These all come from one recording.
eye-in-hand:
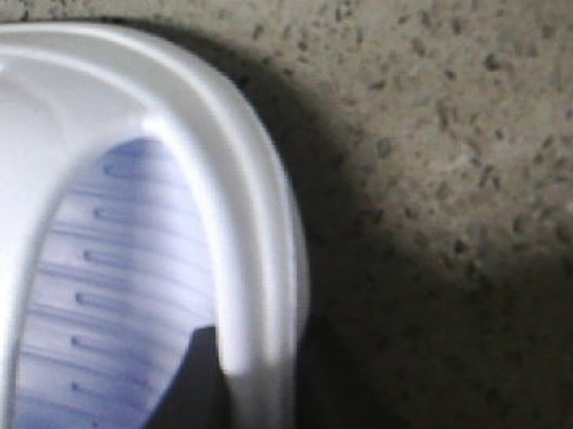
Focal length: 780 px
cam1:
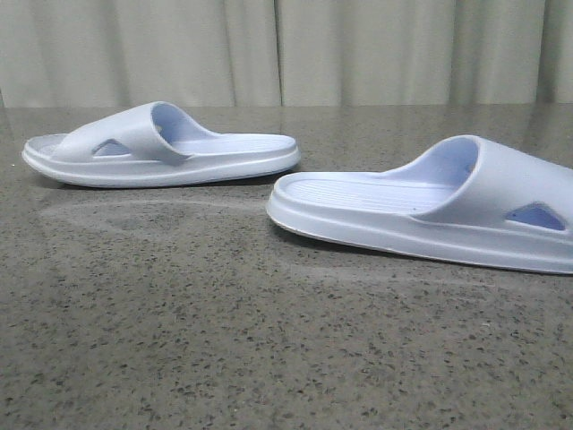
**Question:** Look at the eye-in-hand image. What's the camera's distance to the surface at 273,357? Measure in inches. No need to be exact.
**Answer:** 4

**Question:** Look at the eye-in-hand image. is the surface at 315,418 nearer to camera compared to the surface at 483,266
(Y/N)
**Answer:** Y

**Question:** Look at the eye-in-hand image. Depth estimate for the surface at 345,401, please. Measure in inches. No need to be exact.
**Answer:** 4

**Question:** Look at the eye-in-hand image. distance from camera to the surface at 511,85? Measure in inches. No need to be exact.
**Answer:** 5

